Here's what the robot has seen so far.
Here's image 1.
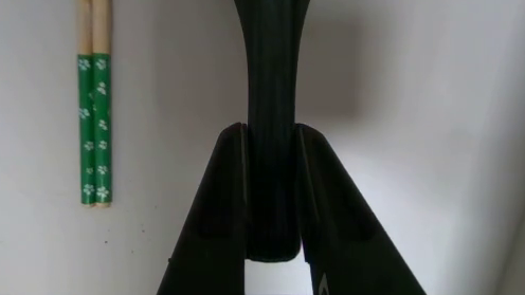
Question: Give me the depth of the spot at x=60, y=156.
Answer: approximately 7.1 in

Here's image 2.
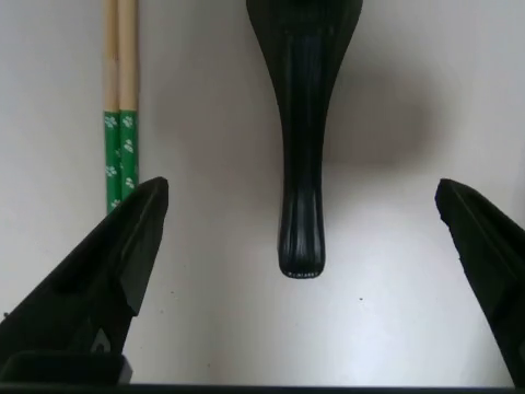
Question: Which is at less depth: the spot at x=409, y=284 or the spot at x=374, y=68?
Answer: the spot at x=374, y=68

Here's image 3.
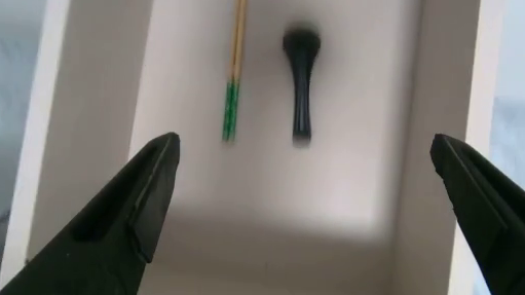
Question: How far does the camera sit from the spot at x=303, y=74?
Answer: approximately 15.5 in

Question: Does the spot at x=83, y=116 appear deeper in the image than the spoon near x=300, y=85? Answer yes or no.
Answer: no

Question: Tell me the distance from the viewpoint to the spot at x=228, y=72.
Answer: approximately 16.4 in

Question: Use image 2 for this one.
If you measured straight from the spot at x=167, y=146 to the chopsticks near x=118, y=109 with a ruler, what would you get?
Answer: approximately 1.1 in

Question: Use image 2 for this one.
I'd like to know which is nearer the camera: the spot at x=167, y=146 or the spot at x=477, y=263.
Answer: the spot at x=477, y=263

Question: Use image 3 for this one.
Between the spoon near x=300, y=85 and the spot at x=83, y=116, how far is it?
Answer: approximately 9.1 in

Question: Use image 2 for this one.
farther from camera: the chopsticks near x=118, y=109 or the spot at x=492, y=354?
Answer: the spot at x=492, y=354

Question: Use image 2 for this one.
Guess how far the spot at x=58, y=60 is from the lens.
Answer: approximately 6.5 in

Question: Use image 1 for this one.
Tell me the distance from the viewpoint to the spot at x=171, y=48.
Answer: approximately 6.4 in

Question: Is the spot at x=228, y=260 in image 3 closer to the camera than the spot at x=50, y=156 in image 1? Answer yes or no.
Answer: no

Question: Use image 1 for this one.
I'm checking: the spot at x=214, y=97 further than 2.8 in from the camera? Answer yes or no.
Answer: yes

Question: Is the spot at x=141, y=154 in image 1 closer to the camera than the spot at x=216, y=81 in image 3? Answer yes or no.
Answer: yes

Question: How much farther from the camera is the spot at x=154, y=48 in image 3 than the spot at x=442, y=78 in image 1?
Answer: 9.8 in

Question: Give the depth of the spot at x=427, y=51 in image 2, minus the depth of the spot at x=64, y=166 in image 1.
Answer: -1.2 in

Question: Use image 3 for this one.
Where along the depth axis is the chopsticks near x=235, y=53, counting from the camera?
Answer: approximately 16.4 in

